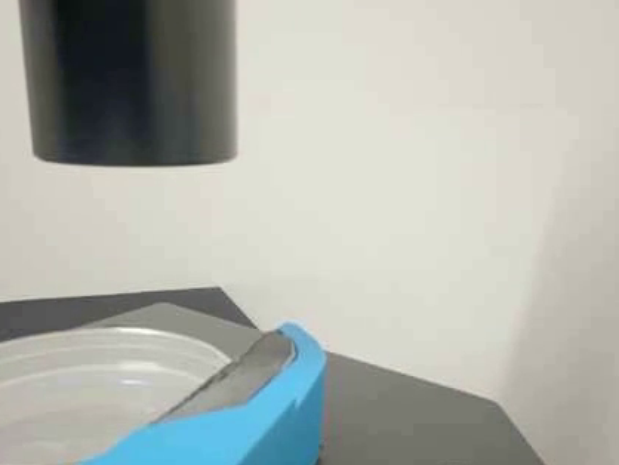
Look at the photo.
**Question:** the depth at the black condenser tube at column 125, row 46?
**Answer:** Somewhere near 4.8in.

**Question:** the depth at pixel column 145, row 11?
**Answer:** Somewhere near 4.8in.

**Question:** the depth at pixel column 218, row 55?
**Answer:** Somewhere near 5.3in.

**Question:** the depth at pixel column 51, row 59?
**Answer:** Somewhere near 4.9in.

**Question:** the depth at pixel column 573, row 385?
**Answer:** Somewhere near 11.6in.

**Question:** the depth at pixel column 581, row 366?
**Answer:** Somewhere near 11.5in.

**Question:** Pixel column 51, row 59 and the black condenser tube at column 125, row 46: distance?
**Answer:** ~0.6in

